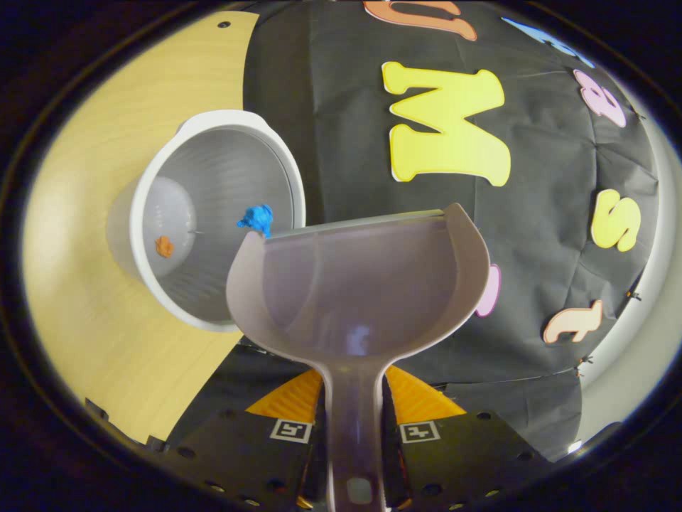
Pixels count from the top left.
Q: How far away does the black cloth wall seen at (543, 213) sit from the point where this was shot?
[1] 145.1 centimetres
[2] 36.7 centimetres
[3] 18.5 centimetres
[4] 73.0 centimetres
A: 2
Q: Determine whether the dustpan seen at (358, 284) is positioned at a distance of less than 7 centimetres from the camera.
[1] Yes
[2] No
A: 2
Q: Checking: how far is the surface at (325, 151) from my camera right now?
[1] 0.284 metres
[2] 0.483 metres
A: 2
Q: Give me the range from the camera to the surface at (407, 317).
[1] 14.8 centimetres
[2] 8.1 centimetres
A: 1
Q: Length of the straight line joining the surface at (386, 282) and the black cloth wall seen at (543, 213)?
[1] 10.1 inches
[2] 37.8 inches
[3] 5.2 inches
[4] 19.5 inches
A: 4
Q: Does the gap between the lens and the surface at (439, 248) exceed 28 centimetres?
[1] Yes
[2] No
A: 2
